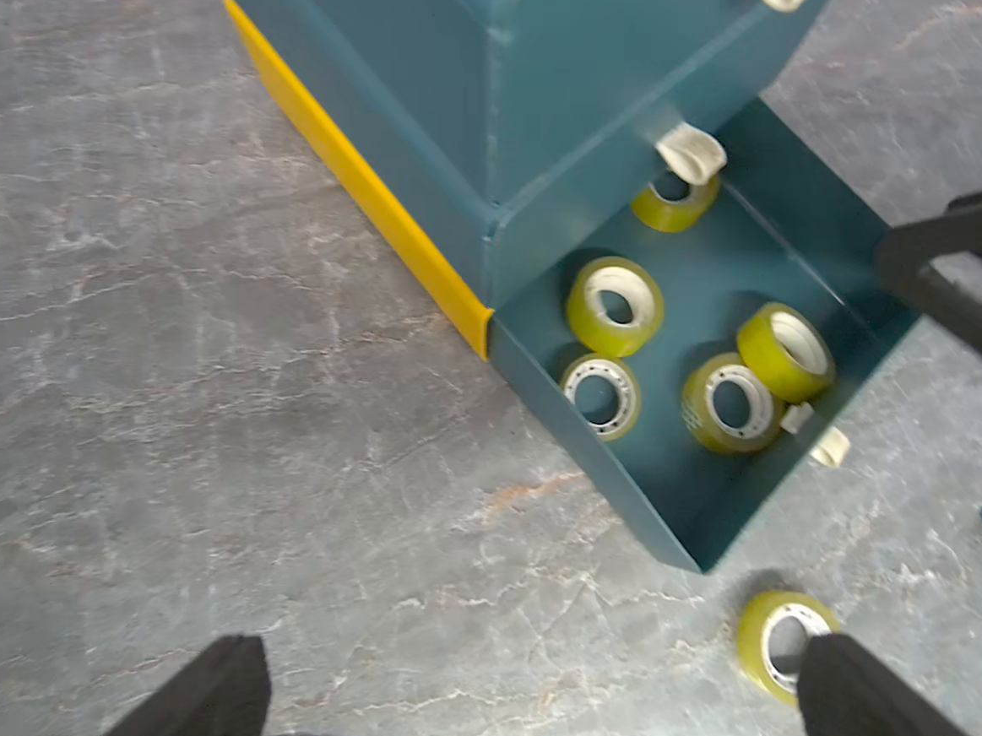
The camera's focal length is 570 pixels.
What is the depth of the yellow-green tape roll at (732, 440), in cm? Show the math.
Real size ≈ 4.5 cm
Opposite edges: (697, 439), (761, 380)
Apparent size = √((761 − 697)² + (439 − 380)²) = 87 px
Depth = focal length × real size / apparent size = 570 × 4.5 / 87 = 29.5 cm
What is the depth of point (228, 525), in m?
0.28
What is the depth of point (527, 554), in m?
0.28
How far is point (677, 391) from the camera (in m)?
0.31
